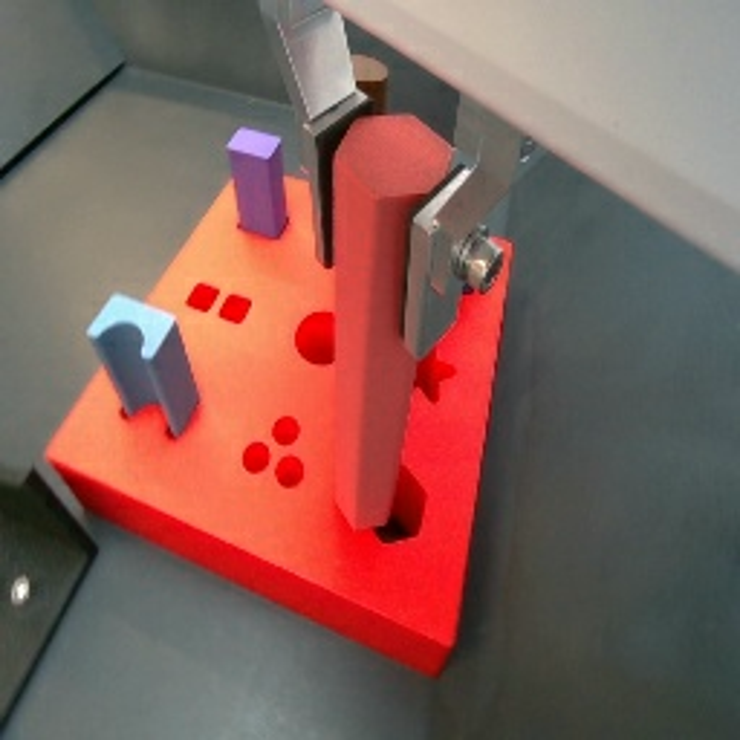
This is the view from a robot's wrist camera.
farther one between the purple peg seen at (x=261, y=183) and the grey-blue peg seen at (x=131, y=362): purple peg
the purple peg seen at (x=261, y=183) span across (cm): 3.3
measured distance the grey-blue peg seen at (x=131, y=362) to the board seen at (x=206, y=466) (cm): 5.8
